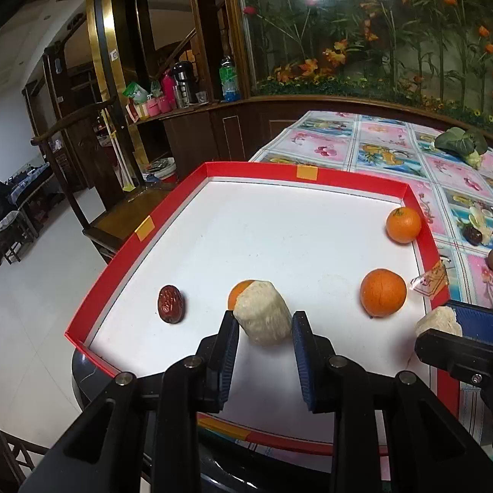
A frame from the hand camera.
check: width of the pale ridged chunk < 4.8 cm? (Y/N)

Y.

Distance of the pale ridged chunk from the lens? Roughly is fine.

About 11 cm.

distance from the pale ridged chunk seen at (263, 317) to the red-rimmed tray seen at (124, 250)? Roughly is fine.

About 15 cm.

Need to know the nearer one: the counter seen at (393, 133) or the red-rimmed tray.

The red-rimmed tray.

